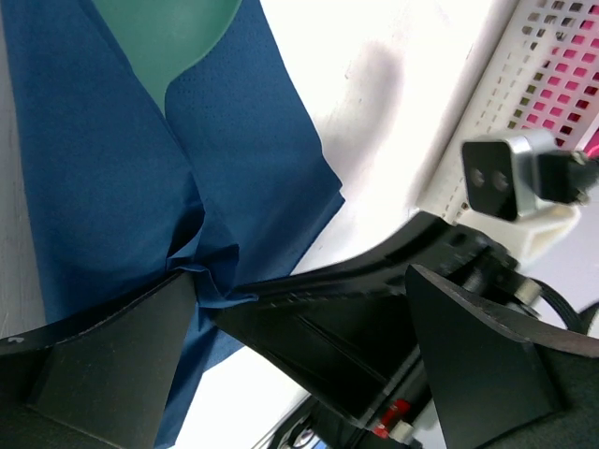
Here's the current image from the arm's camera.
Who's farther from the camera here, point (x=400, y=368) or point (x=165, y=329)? point (x=400, y=368)
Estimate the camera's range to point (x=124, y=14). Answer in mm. approximately 84 mm
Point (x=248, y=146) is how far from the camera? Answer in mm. approximately 140 mm
